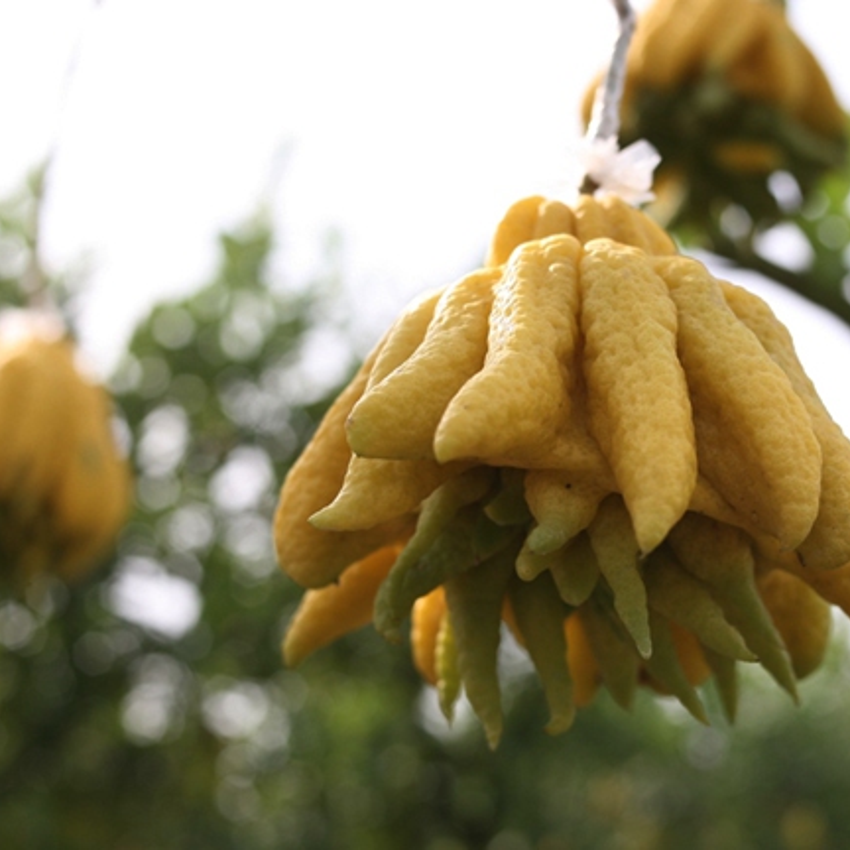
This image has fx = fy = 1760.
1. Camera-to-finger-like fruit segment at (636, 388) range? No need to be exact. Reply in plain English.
Estimated at 39 centimetres.
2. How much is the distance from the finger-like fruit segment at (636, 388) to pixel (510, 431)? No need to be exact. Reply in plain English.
3 centimetres or so.
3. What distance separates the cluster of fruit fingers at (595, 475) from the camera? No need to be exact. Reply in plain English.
Looks like 40 centimetres.
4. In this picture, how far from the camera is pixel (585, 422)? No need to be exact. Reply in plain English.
The depth is 41 centimetres.
